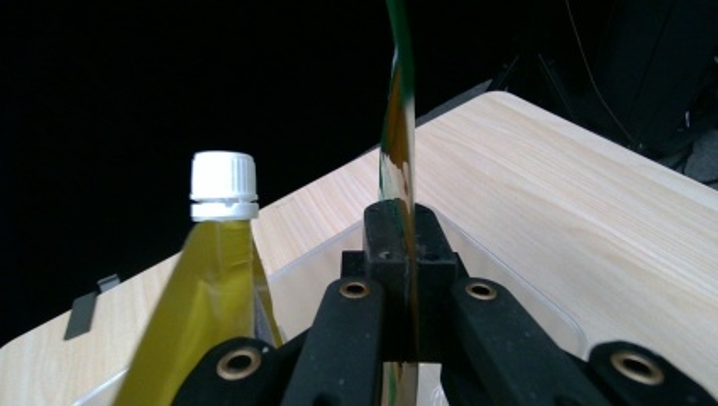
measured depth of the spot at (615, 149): 35 cm
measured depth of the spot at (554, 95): 122 cm
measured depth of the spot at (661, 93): 103 cm
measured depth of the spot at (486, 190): 35 cm
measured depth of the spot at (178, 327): 8 cm
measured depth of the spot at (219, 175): 11 cm
